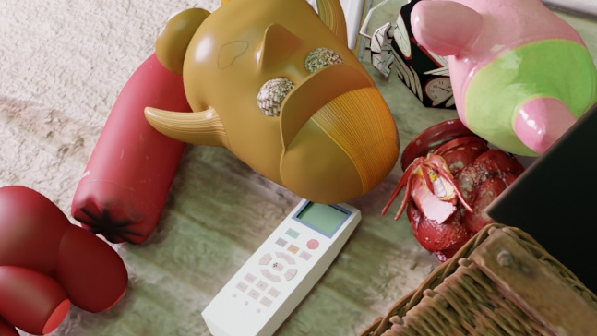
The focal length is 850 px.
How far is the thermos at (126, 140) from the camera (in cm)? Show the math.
Edges: (178, 73), (105, 239)
Real span across the view ≈ 16.4 cm
Span in pixels = √((178 − 105)² + (239 − 73)²) = 181 px
Distance from the camera = focal length × real span ÷ span in pixels = 850 × 16.4 ÷ 181 = 77.0 cm
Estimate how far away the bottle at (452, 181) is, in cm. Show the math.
Edges: (486, 141), (419, 243)
Real span across the view ≈ 8.9 cm
Span in pixels = √((486 − 419)² + (243 − 141)²) = 122 px
Distance from the camera = focal length × real span ÷ span in pixels = 850 × 8.9 ÷ 122 = 62.0 cm
